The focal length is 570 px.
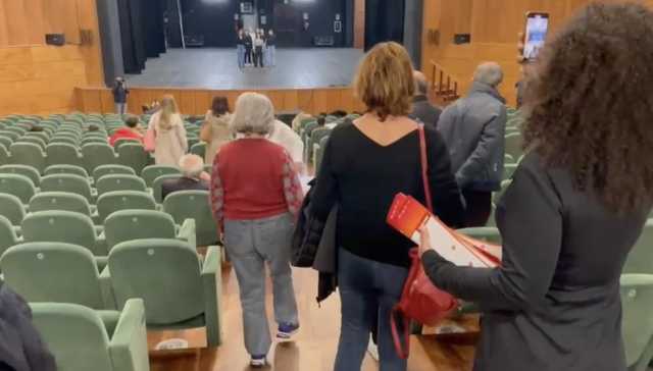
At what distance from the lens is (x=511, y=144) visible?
19.8 ft

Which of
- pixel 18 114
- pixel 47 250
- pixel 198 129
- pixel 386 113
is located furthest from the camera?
pixel 18 114

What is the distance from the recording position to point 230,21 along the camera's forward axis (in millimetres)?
27078

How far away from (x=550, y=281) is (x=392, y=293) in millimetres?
879

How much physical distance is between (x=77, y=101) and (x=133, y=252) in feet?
45.1

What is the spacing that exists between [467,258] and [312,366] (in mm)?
1615

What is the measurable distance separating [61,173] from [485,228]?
3.72 meters

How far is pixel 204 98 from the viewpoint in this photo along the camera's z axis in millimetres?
14227

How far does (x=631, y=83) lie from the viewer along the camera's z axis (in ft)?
3.69

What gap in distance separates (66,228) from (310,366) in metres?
1.53

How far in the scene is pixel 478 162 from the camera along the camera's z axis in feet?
10.9

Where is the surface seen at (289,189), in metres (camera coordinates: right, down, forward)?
(-0.17, 0.02, 2.63)

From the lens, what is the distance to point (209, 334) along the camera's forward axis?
2.84 m

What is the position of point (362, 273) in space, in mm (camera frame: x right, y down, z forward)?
(131, 320, 2053)

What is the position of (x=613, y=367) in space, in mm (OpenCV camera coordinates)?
(669, 424, 1319)

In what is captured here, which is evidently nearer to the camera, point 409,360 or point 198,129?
point 409,360

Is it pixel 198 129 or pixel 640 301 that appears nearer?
pixel 640 301

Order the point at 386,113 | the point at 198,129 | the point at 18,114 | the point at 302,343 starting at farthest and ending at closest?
the point at 18,114, the point at 198,129, the point at 302,343, the point at 386,113

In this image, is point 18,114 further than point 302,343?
Yes

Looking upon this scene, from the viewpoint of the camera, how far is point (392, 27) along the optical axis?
18641mm

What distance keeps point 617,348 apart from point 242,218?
5.63ft

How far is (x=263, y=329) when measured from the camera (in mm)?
2746

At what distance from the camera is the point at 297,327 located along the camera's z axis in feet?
10.1
